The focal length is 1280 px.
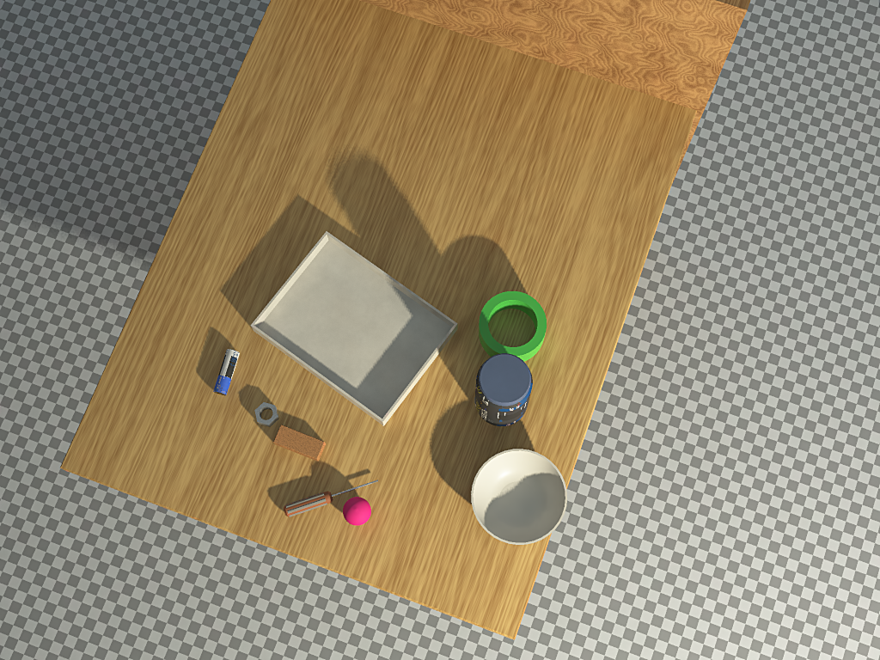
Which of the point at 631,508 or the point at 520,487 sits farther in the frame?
the point at 631,508

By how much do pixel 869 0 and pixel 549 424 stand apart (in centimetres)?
145.8

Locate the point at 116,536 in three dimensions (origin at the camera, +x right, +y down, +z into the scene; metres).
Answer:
(-0.642, 0.410, 2.549)

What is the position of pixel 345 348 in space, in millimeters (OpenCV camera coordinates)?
(-149, 29, 2013)

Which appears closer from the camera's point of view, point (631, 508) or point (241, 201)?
point (241, 201)

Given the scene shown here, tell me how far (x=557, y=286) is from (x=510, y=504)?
0.355 m

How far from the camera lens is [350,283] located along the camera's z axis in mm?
2042

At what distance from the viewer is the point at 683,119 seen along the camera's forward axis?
2.114 metres

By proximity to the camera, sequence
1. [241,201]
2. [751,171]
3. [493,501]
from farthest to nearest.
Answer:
[751,171] > [241,201] > [493,501]

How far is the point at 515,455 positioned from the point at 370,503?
0.758 ft

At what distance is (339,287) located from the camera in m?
2.040

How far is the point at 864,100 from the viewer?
9.124 feet

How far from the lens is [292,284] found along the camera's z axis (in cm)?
204.2

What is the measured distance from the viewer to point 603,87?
2131 mm

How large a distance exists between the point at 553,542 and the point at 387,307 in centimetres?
74.7

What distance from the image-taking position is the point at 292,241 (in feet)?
6.775

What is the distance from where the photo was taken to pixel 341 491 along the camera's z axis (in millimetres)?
1945

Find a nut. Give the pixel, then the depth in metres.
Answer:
[265, 407], 1.980 metres
